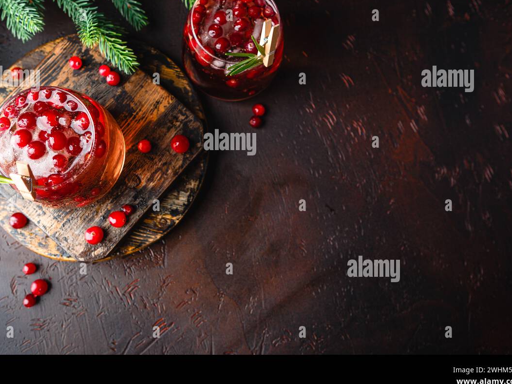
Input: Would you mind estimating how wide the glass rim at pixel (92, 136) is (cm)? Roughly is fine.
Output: 7 cm.
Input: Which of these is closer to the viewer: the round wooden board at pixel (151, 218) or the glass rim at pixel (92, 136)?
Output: The glass rim.
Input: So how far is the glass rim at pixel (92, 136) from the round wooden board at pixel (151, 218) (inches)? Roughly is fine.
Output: 4 in.
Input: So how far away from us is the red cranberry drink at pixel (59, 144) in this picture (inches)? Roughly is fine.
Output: 17 in.
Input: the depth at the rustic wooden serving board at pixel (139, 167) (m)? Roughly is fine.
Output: 0.49 m.
